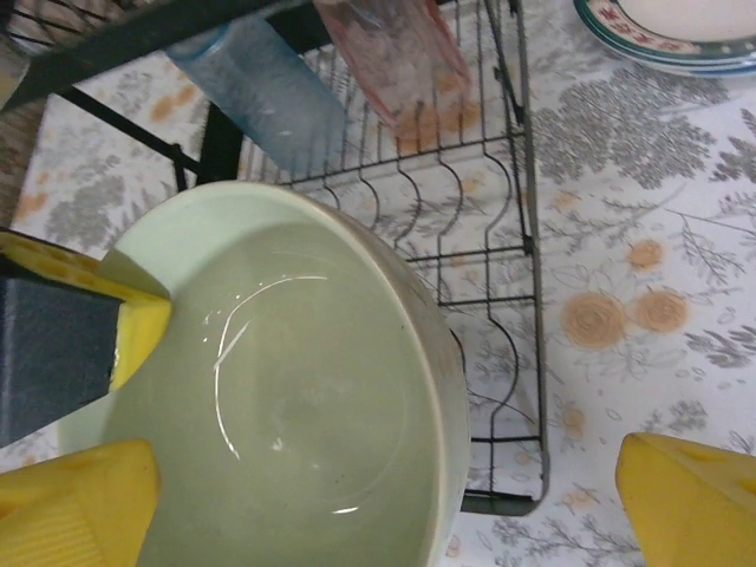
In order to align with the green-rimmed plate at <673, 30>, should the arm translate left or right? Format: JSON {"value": "right"}
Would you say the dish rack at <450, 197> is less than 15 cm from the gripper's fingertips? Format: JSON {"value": false}
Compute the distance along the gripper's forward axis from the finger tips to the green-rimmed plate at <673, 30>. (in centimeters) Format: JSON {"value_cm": 29.3}
